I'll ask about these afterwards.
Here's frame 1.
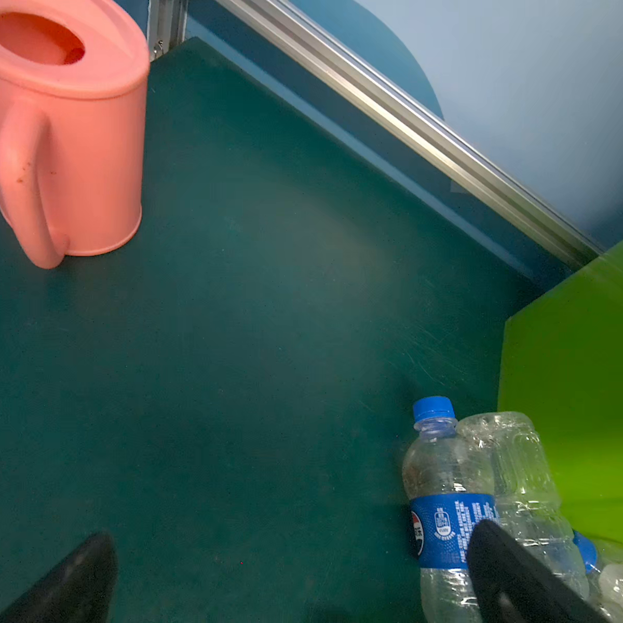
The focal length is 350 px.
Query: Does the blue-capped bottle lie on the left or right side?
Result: Right.
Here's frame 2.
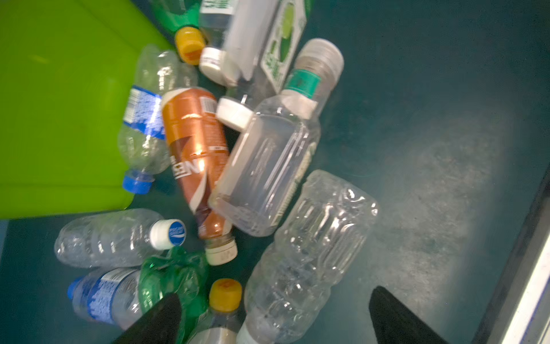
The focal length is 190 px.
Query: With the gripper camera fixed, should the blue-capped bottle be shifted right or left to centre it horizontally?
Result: Right.
